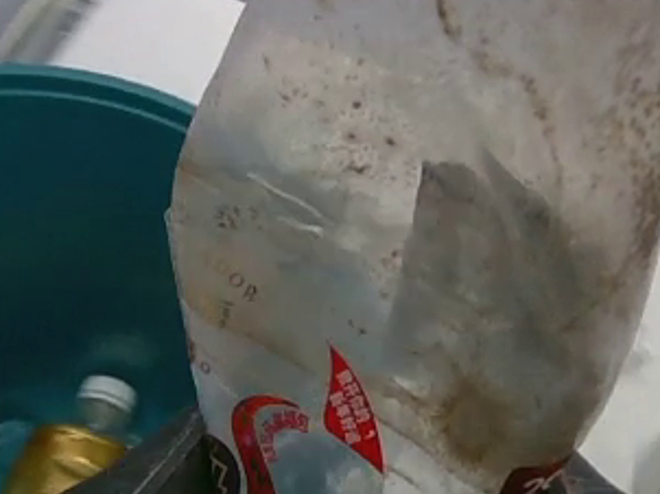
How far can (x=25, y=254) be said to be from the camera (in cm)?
42.5

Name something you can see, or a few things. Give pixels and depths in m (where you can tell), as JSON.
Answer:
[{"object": "gold-labelled bottle", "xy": [55, 462], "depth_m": 0.452}, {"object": "crushed clear bottle", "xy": [427, 232]}]

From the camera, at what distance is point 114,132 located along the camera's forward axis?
36.1 centimetres

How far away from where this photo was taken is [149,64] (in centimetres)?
72.4

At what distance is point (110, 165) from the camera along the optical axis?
37.7cm

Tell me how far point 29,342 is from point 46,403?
0.173 ft

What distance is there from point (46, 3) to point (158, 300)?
0.420 metres

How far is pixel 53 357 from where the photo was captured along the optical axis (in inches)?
19.69

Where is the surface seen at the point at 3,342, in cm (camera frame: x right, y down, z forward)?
(-17.6, 5.2, 47.6)

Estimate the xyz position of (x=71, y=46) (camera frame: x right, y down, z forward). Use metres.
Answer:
(-0.204, -0.157, 0.717)

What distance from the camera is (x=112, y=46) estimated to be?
726mm

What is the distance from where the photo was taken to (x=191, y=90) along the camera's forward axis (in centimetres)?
71.7

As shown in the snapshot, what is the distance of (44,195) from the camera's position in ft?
1.291
